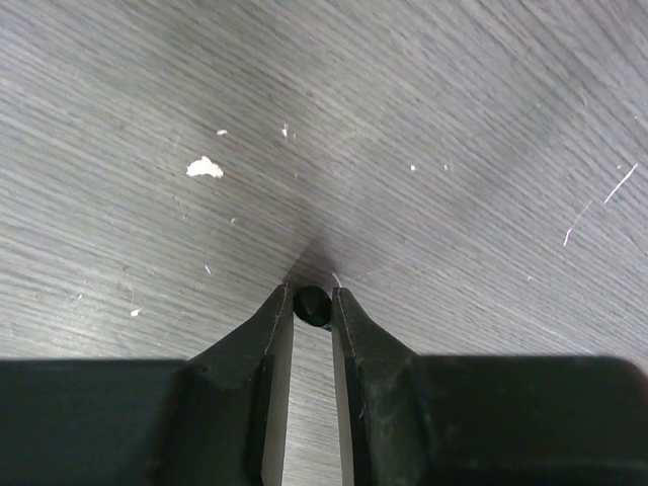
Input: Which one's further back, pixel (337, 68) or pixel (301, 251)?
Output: Pixel (301, 251).
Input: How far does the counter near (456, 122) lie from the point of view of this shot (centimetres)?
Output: 12.7 centimetres.
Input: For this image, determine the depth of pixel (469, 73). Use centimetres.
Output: 12.0 centimetres.
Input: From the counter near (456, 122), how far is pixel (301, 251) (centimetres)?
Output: 6.7 centimetres.
